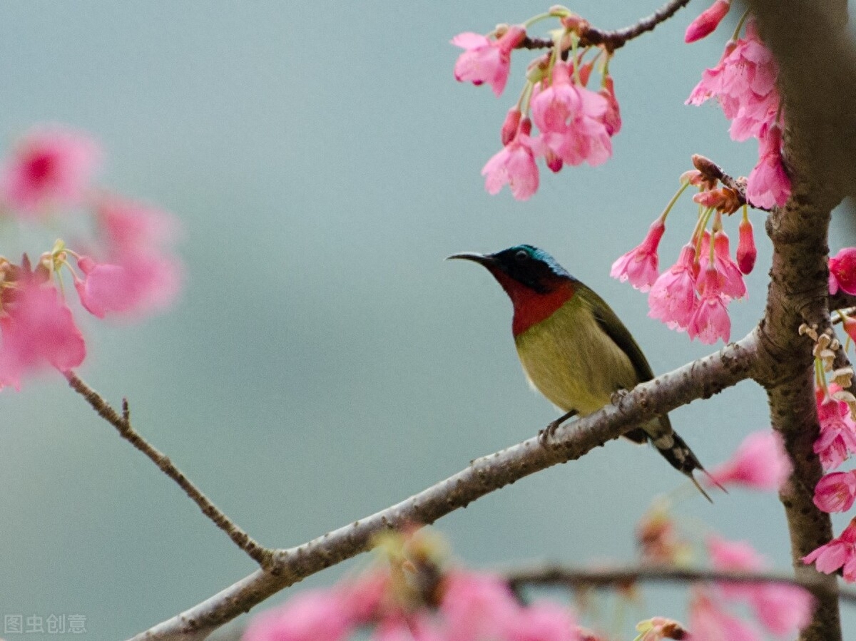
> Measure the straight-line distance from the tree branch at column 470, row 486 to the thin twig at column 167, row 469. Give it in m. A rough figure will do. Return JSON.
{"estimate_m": 0.08}
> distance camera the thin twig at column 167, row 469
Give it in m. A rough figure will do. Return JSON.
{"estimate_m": 0.38}
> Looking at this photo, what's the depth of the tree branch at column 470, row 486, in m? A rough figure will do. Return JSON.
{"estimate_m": 0.42}
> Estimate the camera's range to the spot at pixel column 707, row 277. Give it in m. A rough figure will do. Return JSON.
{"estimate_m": 0.41}
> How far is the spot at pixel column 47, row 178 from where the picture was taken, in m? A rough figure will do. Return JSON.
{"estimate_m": 0.35}
